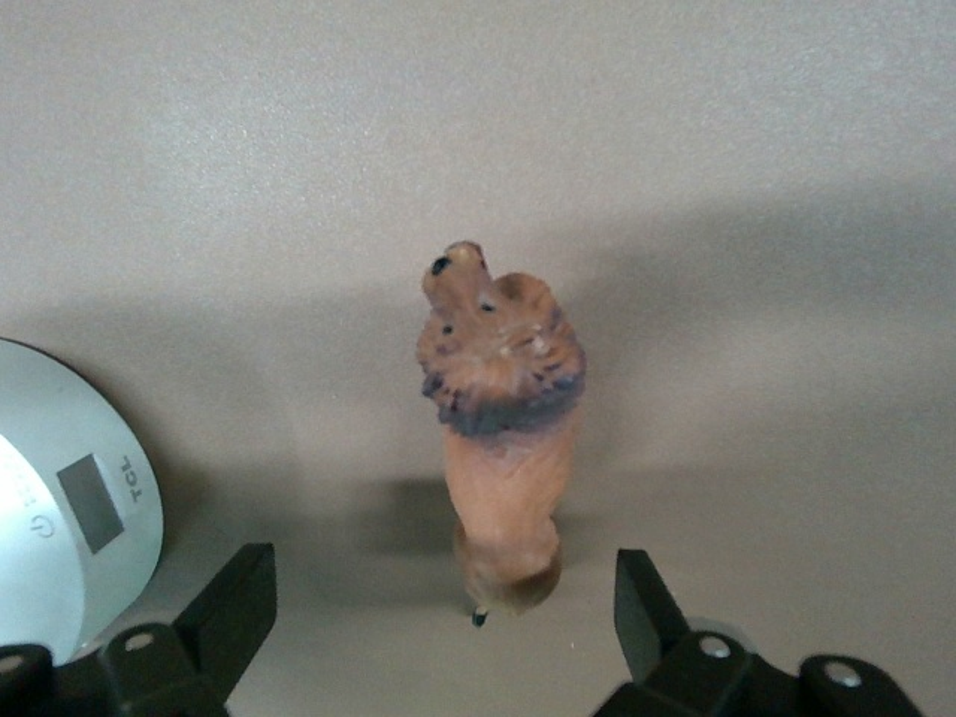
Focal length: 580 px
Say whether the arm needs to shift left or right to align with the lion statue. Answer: Confirmed: right.
